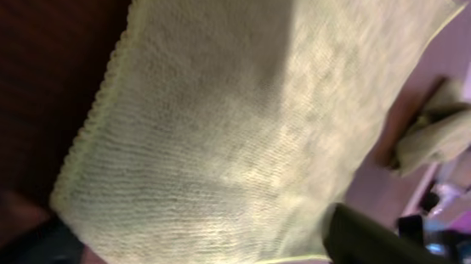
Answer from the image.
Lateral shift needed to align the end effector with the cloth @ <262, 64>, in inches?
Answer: right: 1.1 in
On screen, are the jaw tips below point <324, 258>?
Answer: no
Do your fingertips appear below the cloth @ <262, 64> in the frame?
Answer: yes
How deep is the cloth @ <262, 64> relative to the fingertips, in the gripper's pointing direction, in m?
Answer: 0.054 m
